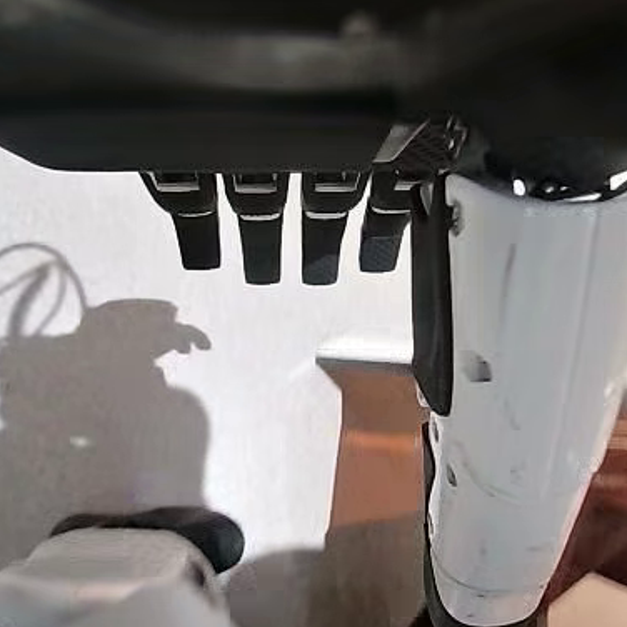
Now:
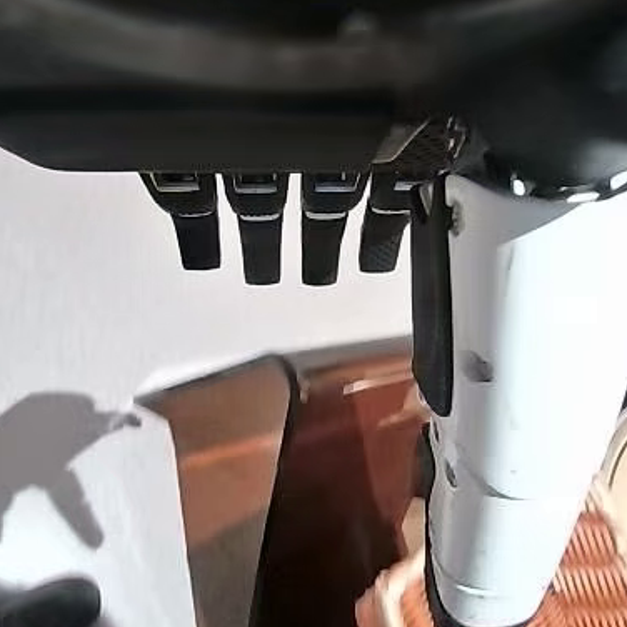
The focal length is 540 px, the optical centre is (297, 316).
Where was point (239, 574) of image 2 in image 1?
[371, 568]
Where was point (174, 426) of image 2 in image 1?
[345, 397]
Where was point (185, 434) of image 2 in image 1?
[355, 409]
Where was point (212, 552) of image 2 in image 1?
[353, 537]
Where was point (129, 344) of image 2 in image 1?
[325, 301]
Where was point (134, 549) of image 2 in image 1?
[281, 504]
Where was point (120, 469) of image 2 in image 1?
[288, 422]
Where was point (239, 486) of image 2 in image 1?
[393, 479]
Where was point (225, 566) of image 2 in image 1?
[360, 554]
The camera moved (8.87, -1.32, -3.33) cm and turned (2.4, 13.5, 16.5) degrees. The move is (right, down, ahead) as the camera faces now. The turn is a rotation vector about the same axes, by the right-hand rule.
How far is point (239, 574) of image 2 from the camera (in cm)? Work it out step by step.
In image 1: (371, 568)
Lens distortion: small
Without the rotation = (371, 568) rotated by (-2.4, -13.5, -16.5) degrees = (317, 577)
Disparity in x = 317 - 239 = 78 px
Pixels from centre = 317 - 297 = 20 px
Depth = (focal length * move right - pixels from centre * move ahead) / disparity = (540 * 8.87 - 20 * (-3.33)) / 78 = (4789.8 - (-66.6)) / 78 = 4856.4 / 78 = 62.3 cm
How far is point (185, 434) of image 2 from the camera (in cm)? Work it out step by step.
In image 1: (355, 409)
Lens distortion: small
Without the rotation = (355, 409) rotated by (-2.4, -13.5, -16.5) degrees = (256, 430)
Disparity in x = 256 - 185 = 71 px
Pixels from centre = 256 - 297 = -41 px
Depth = (focal length * move right - pixels from centre * move ahead) / disparity = (540 * 8.87 - (-41) * (-3.33)) / 71 = (4789.8 - 136.53) / 71 = 4653.27 / 71 = 65.5 cm
